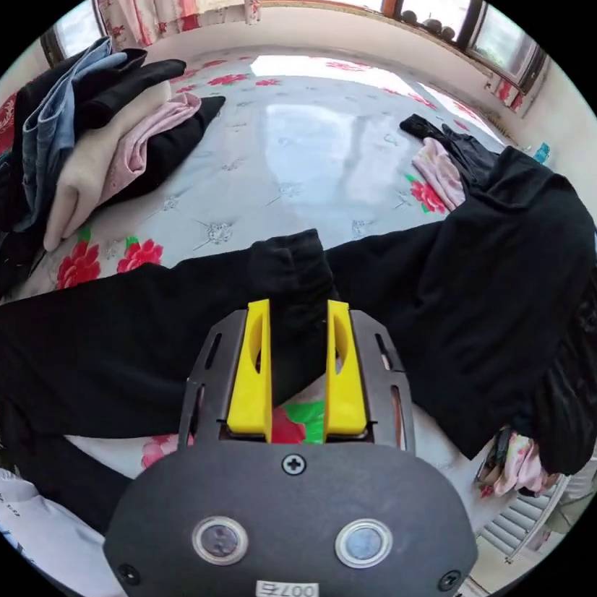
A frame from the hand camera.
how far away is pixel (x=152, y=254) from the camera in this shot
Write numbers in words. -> twenty-three centimetres
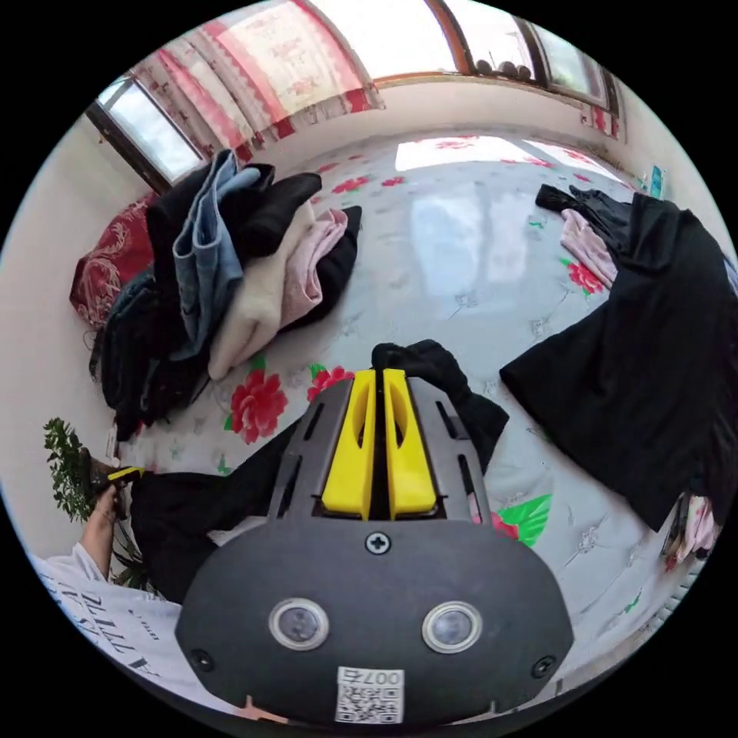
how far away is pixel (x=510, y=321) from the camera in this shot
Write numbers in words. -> twenty-six centimetres
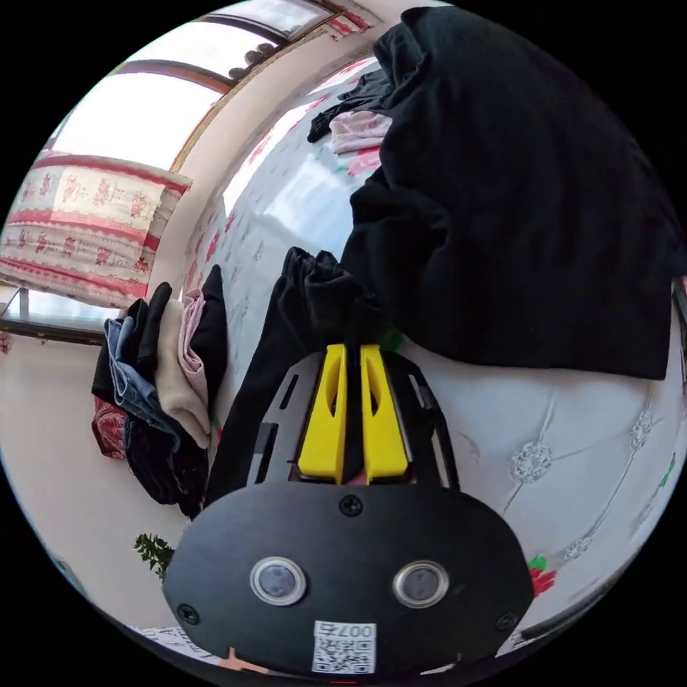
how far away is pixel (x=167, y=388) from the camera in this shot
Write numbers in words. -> twenty-eight centimetres
